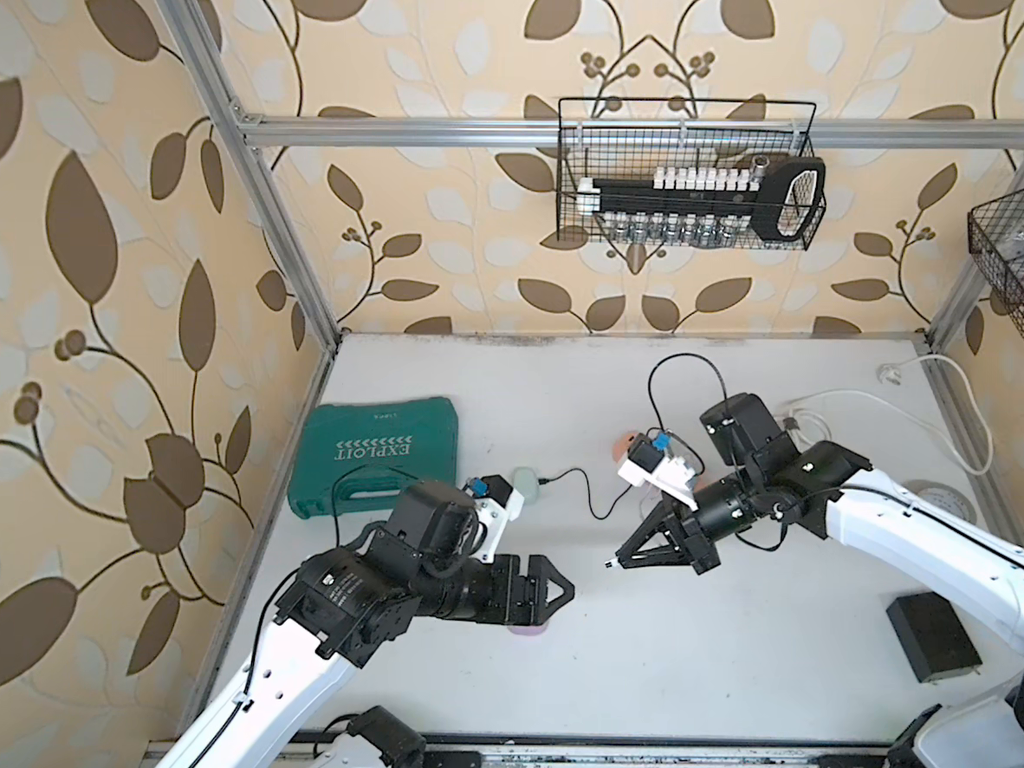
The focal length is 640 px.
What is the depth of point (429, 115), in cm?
92.9
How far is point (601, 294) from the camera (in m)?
1.187
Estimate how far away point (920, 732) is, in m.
0.641
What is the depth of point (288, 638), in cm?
46.9
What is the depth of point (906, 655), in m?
0.847
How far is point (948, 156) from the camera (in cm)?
98.1
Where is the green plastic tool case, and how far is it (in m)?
(344, 460), 0.995 m
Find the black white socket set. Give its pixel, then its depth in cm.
(777, 198), 84.5 cm
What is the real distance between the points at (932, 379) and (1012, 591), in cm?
81.1
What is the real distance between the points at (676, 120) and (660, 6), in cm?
15.2
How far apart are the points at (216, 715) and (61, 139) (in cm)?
60.3
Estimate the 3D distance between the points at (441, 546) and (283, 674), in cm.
15.1
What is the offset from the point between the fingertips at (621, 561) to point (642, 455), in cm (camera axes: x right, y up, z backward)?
2.0, 12.1, 4.5
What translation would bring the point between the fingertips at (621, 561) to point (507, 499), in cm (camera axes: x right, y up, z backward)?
-12.3, 7.3, 3.1
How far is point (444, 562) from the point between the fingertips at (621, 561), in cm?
22.0
